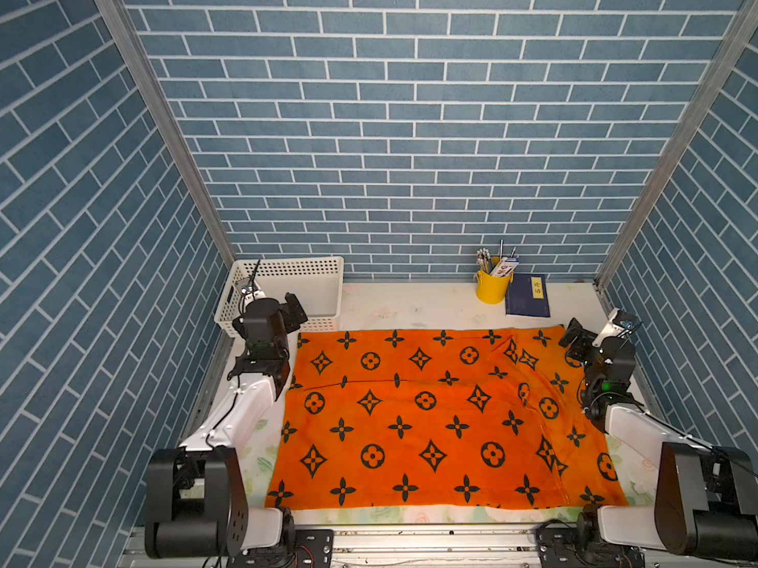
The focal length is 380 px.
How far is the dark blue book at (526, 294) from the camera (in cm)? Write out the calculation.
Edge pixels: (503, 294), (548, 294)
True span ≈ 14.2 cm
Apparent span = 548 - 503 = 45 px
Distance from the camera = focal length * true span / apparent span = 380 * 14.2 / 45 = 119.9 cm
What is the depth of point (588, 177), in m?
0.990
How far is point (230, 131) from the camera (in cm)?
89.6
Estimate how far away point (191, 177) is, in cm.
95.9
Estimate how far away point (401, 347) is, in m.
1.067
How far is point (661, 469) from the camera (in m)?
0.477
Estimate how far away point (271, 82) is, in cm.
81.9
